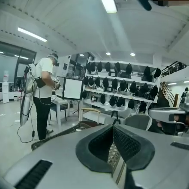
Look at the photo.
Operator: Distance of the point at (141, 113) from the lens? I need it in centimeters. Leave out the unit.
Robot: 121.9
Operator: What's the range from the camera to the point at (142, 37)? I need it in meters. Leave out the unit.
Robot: 1.156
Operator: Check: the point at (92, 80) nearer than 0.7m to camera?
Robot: no
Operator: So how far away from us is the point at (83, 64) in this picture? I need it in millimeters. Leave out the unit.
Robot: 6118
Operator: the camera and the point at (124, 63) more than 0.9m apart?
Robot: yes
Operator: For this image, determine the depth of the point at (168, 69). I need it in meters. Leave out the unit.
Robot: 2.886
